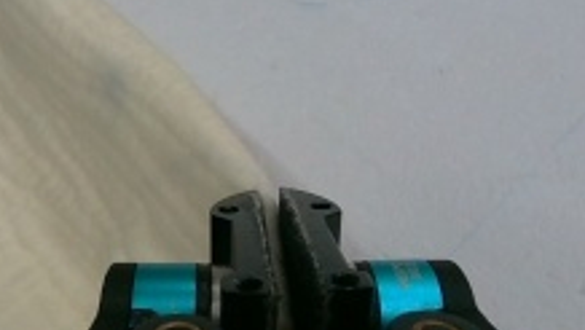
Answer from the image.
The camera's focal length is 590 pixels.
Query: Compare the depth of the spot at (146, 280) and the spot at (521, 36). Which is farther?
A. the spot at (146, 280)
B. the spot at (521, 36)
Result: B
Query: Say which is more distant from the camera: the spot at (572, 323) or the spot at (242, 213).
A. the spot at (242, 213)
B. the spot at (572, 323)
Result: B
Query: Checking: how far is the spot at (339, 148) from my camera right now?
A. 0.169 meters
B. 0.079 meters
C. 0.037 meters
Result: A
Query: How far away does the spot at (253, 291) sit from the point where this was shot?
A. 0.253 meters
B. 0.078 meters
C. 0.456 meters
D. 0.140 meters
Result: B
